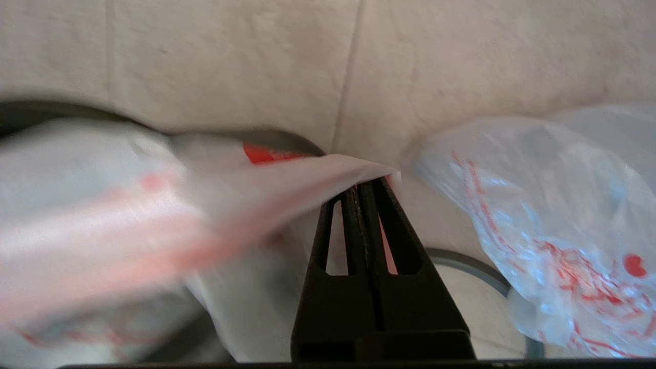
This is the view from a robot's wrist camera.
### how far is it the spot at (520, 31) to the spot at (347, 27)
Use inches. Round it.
6 inches

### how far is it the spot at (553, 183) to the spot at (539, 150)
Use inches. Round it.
1 inch

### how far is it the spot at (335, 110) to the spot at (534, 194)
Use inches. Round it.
8 inches

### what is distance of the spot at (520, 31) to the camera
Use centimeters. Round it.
27 centimeters

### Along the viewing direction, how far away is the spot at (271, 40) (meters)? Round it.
0.34 meters

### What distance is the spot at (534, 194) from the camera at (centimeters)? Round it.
24 centimeters

